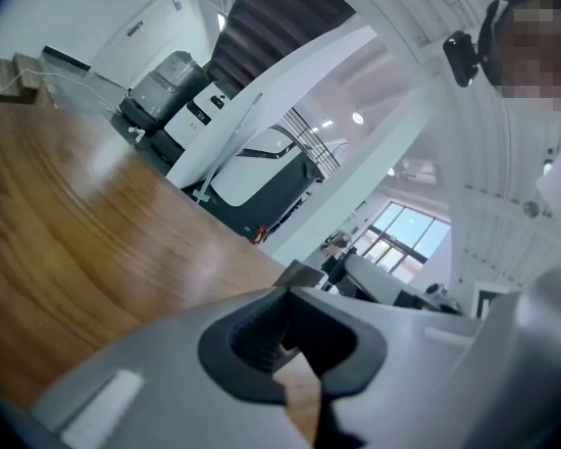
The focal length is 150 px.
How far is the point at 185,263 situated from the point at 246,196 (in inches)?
40.49

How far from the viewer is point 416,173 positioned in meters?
4.63

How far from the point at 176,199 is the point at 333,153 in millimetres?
7164

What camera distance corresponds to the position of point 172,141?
124.8cm

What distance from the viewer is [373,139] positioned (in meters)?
0.94

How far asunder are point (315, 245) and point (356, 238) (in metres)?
6.73

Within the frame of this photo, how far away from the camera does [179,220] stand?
0.29m

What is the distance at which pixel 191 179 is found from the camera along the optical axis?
110.9 centimetres

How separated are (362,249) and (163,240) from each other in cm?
767.3

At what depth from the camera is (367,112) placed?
4409 mm

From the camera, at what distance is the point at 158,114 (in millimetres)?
1217

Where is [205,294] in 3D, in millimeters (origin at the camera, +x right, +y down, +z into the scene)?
(-115, 110, 217)

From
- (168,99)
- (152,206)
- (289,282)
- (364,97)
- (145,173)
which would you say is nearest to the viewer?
(289,282)

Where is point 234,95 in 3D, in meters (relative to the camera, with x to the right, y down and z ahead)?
(-0.471, -1.278, 1.204)

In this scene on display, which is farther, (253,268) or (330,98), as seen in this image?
(330,98)

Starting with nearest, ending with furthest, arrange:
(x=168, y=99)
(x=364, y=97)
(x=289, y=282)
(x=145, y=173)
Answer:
(x=289, y=282)
(x=145, y=173)
(x=168, y=99)
(x=364, y=97)

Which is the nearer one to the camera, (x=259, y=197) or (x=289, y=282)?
(x=289, y=282)

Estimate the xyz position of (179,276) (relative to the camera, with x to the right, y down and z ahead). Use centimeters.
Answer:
(-15.0, 7.9, 20.2)

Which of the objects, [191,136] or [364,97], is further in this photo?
[364,97]

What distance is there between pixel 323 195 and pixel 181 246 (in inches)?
35.42

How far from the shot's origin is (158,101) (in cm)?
113.7

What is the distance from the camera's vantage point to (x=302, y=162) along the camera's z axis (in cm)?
120.8

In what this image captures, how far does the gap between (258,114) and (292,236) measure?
40.82 inches
